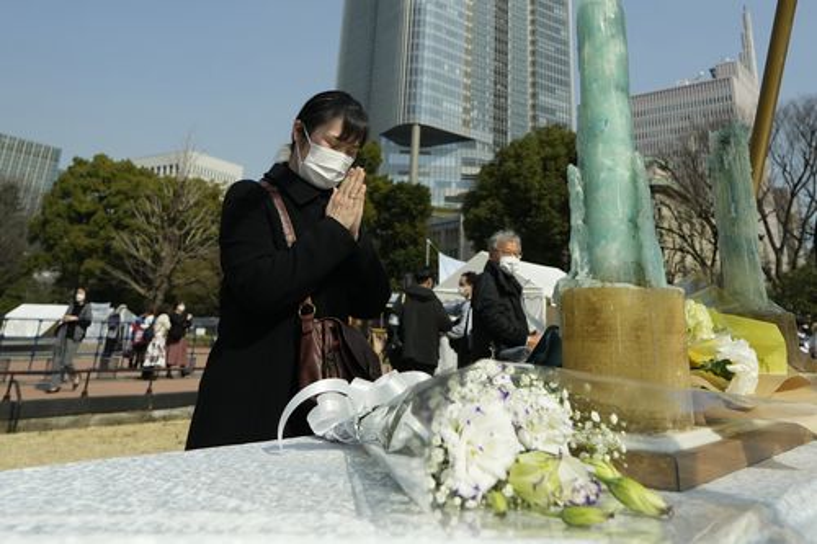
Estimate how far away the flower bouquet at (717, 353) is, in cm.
158.3
